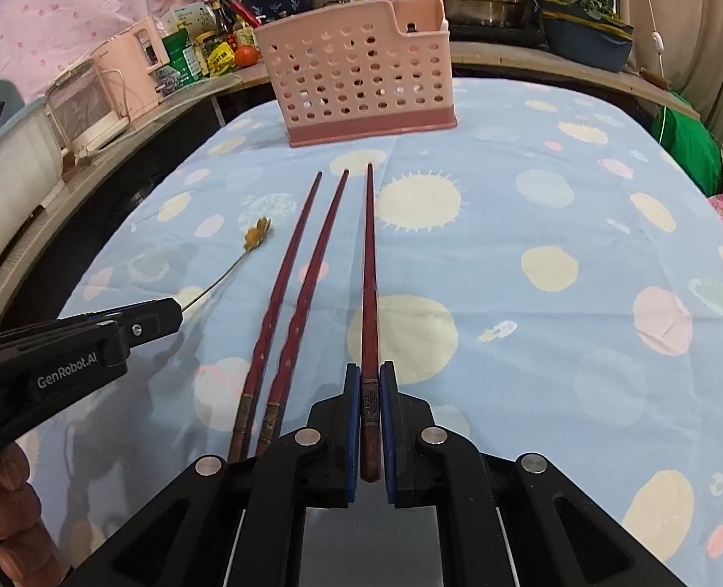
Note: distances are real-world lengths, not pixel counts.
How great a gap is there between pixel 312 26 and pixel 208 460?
32.3cm

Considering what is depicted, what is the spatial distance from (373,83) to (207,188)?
20.3 cm

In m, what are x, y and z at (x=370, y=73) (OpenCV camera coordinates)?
(0.007, -0.209, 0.253)

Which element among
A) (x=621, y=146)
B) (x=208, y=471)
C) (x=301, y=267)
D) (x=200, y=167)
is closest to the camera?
(x=208, y=471)

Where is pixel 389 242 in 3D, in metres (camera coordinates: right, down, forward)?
(0.017, -0.031, 0.197)

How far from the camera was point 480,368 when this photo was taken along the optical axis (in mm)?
135

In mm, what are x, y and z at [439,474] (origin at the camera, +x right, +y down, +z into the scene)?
(18, 43, 66)

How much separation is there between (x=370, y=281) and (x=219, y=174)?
0.260m

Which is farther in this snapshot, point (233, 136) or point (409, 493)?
point (233, 136)

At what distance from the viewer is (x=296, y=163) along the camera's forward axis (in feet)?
0.965

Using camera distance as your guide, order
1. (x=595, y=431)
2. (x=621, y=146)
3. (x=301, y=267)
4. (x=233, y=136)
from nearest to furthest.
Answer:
(x=595, y=431) < (x=301, y=267) < (x=621, y=146) < (x=233, y=136)

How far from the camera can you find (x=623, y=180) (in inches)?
7.84

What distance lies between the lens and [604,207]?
181 mm

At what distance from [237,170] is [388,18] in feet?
0.726

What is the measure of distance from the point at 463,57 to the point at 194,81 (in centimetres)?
70.6

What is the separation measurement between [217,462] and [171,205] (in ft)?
1.078

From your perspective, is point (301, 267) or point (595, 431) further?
point (301, 267)

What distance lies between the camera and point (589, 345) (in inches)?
4.99

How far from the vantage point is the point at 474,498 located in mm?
54

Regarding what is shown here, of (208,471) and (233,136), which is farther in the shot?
(233,136)

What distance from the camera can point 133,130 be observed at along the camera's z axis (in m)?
0.437

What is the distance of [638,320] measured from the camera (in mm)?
125

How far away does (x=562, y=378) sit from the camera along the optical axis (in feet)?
0.399
